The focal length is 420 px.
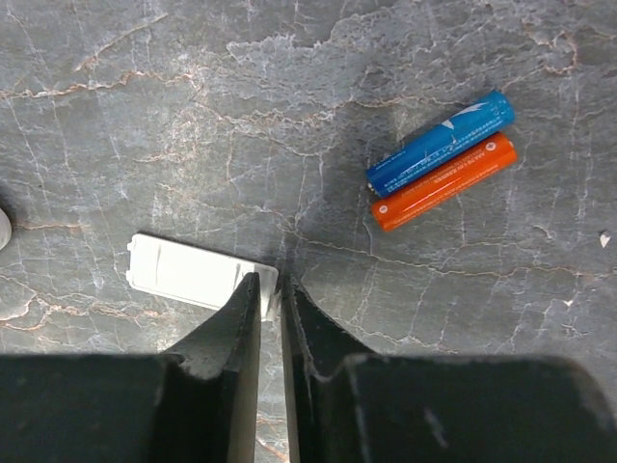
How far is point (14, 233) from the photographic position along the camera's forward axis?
0.505 ft

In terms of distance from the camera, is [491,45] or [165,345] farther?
[165,345]

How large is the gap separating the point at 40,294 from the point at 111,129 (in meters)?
0.08

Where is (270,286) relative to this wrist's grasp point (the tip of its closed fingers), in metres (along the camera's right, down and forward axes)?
(-0.001, 0.003, 0.006)

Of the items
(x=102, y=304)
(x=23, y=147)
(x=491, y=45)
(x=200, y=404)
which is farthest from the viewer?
(x=102, y=304)

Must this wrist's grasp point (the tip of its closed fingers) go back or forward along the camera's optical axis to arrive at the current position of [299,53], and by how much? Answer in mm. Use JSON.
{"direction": "back", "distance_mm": 26}

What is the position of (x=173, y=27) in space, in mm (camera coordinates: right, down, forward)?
(-41, -61, 121)

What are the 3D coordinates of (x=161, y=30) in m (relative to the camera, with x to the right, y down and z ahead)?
(-0.044, -0.061, 0.122)

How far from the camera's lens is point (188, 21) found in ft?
0.40

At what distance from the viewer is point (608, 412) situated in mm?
35

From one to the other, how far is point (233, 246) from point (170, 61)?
2.55 inches

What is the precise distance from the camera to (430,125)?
12.8 centimetres

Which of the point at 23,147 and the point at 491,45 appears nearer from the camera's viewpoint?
the point at 491,45

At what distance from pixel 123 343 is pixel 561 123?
6.99 inches

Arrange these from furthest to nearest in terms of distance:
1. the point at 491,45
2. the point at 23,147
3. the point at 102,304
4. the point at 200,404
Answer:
the point at 102,304
the point at 23,147
the point at 491,45
the point at 200,404

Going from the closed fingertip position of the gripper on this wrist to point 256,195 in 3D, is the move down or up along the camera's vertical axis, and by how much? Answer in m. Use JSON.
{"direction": "up", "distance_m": 0.030}

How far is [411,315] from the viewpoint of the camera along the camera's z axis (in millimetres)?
156

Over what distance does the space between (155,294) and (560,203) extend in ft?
0.47

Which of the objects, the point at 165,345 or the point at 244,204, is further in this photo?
the point at 165,345

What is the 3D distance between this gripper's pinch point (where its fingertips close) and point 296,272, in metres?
0.01

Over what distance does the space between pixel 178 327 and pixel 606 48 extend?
166mm

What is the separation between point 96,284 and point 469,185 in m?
0.14

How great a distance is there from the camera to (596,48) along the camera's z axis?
0.12m

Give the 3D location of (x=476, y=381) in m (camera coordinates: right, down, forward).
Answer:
(0.013, 0.012, 0.034)

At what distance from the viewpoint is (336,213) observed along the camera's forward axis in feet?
0.46

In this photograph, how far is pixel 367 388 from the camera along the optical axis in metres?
0.03

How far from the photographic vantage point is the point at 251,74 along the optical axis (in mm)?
125
